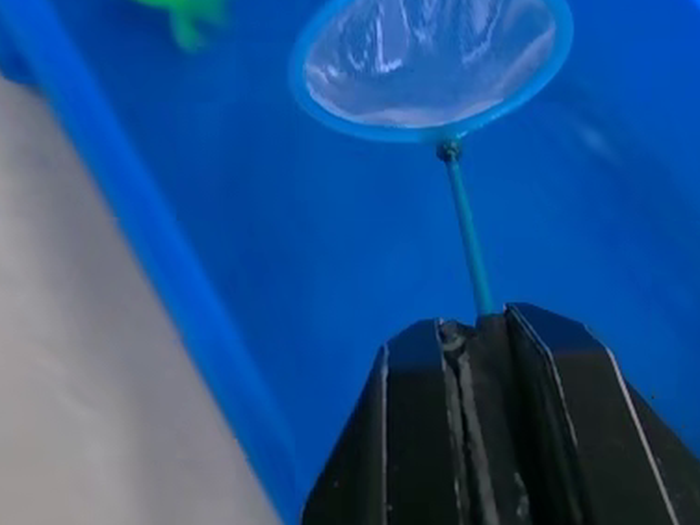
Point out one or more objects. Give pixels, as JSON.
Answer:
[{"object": "small net", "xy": [433, 45]}]

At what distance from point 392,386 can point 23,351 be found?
0.184m

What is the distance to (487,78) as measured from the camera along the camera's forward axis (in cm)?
19.1

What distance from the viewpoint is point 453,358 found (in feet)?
0.253

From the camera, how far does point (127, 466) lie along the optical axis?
213mm

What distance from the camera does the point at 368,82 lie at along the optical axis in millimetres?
199

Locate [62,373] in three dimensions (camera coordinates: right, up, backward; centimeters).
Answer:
(-8.6, -3.3, -22.2)

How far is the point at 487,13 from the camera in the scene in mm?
194

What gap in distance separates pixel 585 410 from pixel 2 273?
212 mm

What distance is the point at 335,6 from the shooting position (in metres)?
0.210

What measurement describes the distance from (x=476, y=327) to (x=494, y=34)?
131 millimetres

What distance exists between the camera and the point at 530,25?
0.192 metres

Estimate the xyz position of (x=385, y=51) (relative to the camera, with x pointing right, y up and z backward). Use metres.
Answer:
(0.010, 0.057, -0.199)

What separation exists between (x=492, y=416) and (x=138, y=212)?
124 millimetres

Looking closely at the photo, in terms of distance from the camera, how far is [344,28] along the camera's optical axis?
204 millimetres
